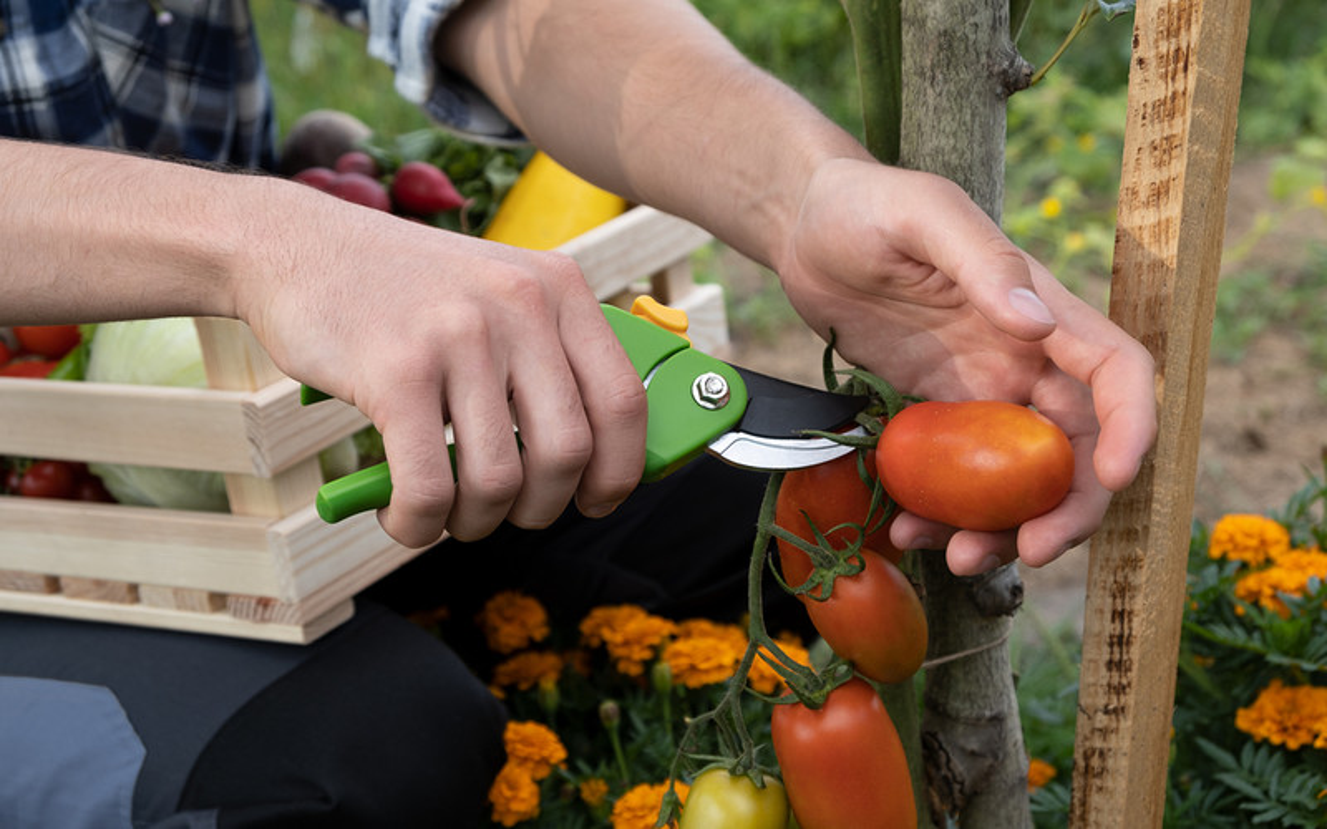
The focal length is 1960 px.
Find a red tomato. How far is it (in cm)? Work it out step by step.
Position in the image: (974, 463)
Opposite edges: (876, 455), (1072, 470)
Span in the image = √((1072 − 876)² + (470 − 455)²) = 197 px
True span ≈ 7.0 cm
Distance = focal length × true span ÷ span in the image = 1960 × 7.0 ÷ 197 = 69.6 cm
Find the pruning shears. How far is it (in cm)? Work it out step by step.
Position in the image: (679, 412)
Opposite edges: (320, 491), (863, 397)
Span in the image = √((863 − 320)² + (491 − 397)²) = 551 px
True span ≈ 20.7 cm
Distance = focal length × true span ÷ span in the image = 1960 × 20.7 ÷ 551 = 73.6 cm
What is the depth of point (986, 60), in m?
0.78
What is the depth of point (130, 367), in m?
1.00
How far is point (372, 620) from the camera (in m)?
1.03
